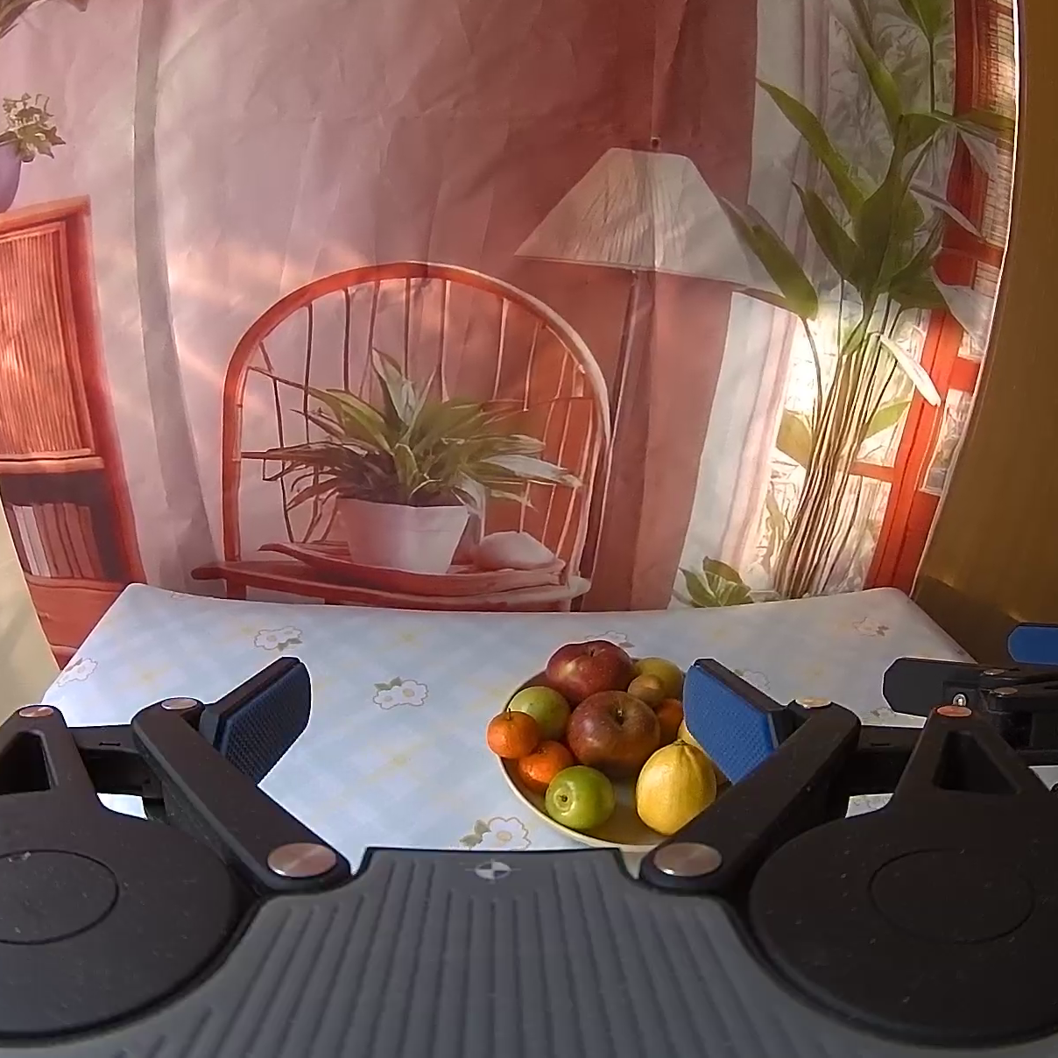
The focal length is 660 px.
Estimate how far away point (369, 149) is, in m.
0.526
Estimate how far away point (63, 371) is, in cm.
58.9
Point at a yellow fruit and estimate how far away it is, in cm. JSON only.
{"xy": [674, 786], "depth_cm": 37.8}
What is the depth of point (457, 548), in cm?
72.5
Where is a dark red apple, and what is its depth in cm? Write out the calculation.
Position in the image: (582, 668)
Endpoints: (543, 684), (629, 656)
Apparent span = sqrt((629 - 543)^2 + (684 - 656)^2) = 90 px
Actual span: about 7.0 cm
Distance from the camera = focal length * actual span / apparent span = 660 * 7.0 / 90 = 51.3 cm
